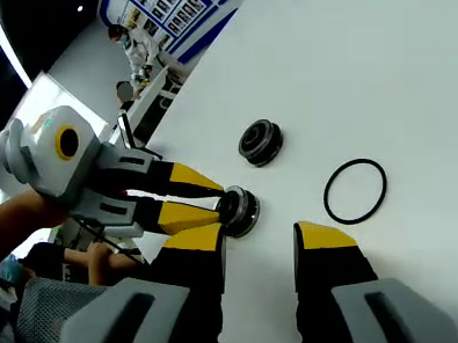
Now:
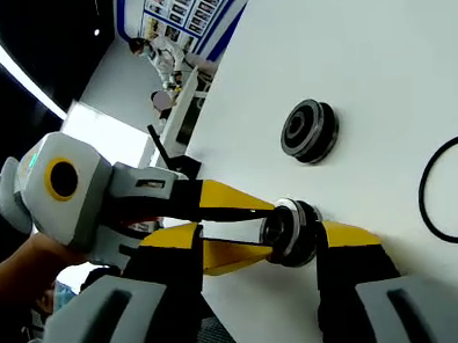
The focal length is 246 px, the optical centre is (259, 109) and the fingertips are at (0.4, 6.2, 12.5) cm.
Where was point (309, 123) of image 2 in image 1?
[261, 136]
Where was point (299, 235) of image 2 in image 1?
[242, 213]
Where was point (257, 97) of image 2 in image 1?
[224, 109]
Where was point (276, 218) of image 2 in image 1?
[228, 199]
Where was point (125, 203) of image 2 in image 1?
[109, 173]
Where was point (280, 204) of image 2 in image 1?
[231, 189]
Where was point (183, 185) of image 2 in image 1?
[158, 165]
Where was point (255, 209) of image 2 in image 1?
[210, 188]
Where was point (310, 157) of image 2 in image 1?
[257, 160]
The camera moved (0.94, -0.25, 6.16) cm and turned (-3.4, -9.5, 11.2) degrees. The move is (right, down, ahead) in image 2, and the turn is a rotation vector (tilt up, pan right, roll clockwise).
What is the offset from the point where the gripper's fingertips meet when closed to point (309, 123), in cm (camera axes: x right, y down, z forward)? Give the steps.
Match in image 1: (261, 136)
Lens distortion: small
Corrected for the turn = (261, 136) rotated by (3.4, 9.5, -11.2) degrees = (306, 117)
Shift in y = 117 - 123 = -6 px, too small to triangulate
Estimated depth ≈ 15.8 cm
Right of the camera = (x - centre x) · depth / focal length = (309 - 259) · 15.8 / 246 = 3.2 cm
Down from the camera = (y - centre y) · depth / focal length = (123 - 109) · 15.8 / 246 = 0.9 cm
Offset = (right, down, depth) - fingertips = (3.2, 0.9, 15.8) - (0.4, 6.2, 12.5) = (2.8, -5.3, 3.3) cm
Would the fingertips close on that exact spot? no
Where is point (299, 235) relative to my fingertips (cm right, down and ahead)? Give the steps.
Match in image 1: (242, 213)
Lens distortion: too large to triangulate
Estimated depth ≈ 11.9 cm
Right of the camera ≈ 2.2 cm
Down from the camera ≈ 6.8 cm
Offset = (right, down, depth) - fingertips = (2.2, 6.8, 11.9) - (0.4, 6.2, 12.5) = (1.8, 0.6, -0.6) cm
Would the fingertips close on that exact spot? yes
